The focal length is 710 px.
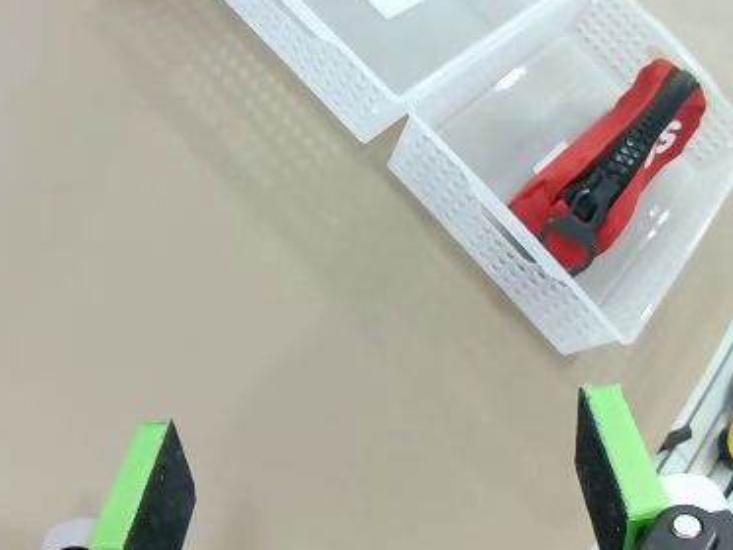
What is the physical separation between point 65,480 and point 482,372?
278mm

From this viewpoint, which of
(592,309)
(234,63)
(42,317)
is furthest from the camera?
(234,63)

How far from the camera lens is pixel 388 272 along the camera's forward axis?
487 millimetres

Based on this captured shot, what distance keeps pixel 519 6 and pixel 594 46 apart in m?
0.08

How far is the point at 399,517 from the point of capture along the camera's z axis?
1.407 feet

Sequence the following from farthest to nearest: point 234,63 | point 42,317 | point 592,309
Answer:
point 234,63
point 592,309
point 42,317

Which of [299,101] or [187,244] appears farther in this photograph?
[299,101]

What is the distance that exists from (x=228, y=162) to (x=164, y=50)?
0.10 metres

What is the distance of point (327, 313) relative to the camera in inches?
18.18

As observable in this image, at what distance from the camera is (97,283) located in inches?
16.42

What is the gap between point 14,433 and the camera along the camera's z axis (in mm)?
370

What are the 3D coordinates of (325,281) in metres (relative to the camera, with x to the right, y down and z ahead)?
(-0.027, 0.005, 0.469)

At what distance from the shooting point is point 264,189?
1.569 ft

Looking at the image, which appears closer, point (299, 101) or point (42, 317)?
point (42, 317)

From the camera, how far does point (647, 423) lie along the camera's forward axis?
1.688 feet

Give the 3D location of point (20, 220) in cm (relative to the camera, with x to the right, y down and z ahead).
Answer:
(-21.8, -3.2, 41.3)

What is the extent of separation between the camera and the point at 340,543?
16.21 inches

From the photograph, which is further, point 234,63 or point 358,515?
point 234,63

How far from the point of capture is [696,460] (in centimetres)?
68.3

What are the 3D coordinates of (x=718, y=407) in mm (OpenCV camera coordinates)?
(391, 152, 720)

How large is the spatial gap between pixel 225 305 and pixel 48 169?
14.8 centimetres

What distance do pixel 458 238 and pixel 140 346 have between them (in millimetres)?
234

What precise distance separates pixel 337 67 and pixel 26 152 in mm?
219
